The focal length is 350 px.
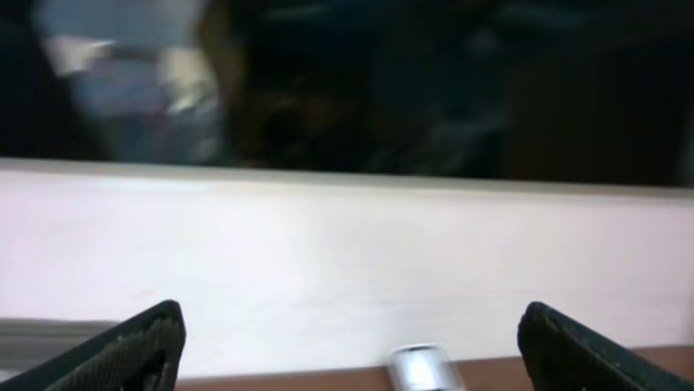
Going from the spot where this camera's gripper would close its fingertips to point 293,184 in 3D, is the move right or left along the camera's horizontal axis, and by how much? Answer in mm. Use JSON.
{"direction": "left", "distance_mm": 91}

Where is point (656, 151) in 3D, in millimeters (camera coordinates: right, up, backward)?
(670, 98, -760)

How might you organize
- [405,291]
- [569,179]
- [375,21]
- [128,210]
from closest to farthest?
[128,210] < [375,21] < [405,291] < [569,179]

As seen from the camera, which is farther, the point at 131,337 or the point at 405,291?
the point at 405,291

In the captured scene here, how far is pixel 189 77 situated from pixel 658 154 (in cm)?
95.8

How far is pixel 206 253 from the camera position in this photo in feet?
1.87

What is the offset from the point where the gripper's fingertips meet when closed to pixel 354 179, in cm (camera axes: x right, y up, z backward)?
(0.9, 6.3, -52.1)

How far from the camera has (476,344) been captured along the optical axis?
73.6cm

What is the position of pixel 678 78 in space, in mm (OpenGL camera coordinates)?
(689, 246, -731)

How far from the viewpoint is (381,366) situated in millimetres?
697

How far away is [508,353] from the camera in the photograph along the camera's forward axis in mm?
758

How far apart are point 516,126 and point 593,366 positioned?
693mm

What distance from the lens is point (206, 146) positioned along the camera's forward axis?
22.70 inches

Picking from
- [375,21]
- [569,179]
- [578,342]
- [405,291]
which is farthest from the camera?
[569,179]

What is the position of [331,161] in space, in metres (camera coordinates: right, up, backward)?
(-0.032, 0.062, -0.623)

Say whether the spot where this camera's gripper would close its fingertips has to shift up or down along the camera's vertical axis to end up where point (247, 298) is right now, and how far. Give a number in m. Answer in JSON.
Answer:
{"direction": "down", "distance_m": 0.140}

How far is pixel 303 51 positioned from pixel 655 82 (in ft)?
2.38

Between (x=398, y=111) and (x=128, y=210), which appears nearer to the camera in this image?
(x=128, y=210)

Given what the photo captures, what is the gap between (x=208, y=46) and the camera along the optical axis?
546 millimetres

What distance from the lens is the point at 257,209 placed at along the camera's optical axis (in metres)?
0.57

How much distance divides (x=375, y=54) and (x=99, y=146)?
0.47 meters

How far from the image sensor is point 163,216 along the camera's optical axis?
54.6 centimetres

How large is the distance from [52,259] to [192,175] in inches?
9.49

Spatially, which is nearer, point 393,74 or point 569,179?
point 393,74

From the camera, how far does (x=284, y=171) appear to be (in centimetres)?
60.8

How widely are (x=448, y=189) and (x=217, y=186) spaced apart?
15.63 inches

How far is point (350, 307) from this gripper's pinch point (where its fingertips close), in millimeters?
581
